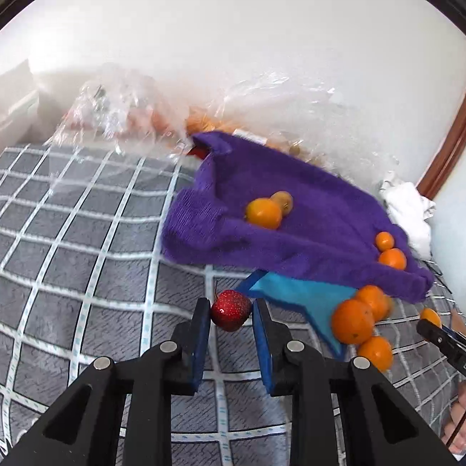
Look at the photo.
Not the length, the width: how wide is the red fruit at 231,308?
0.019 m
Which one's further back, the large orange at 352,319 or the purple towel at 342,232?
the purple towel
Please compute the straight-line distance between the purple towel at 342,232 and the large orange at 352,319.
0.161 m
